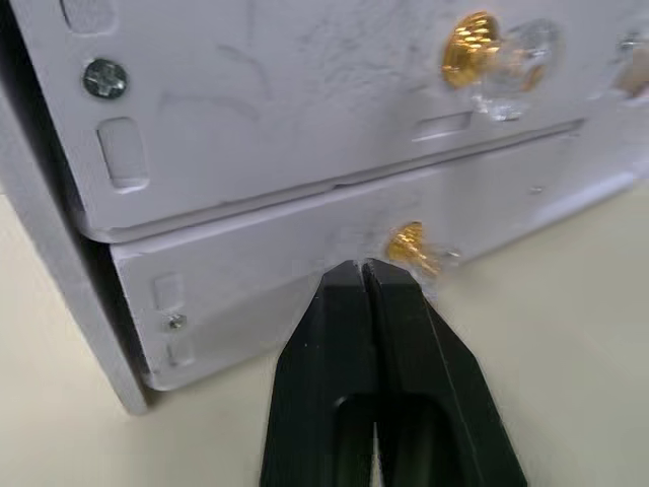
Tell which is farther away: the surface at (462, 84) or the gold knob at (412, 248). gold knob at (412, 248)
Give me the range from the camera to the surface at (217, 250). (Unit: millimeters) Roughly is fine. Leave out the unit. 83
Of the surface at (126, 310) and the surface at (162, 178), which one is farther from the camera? surface at (126, 310)
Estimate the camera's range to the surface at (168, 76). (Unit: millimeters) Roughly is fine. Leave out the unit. 57
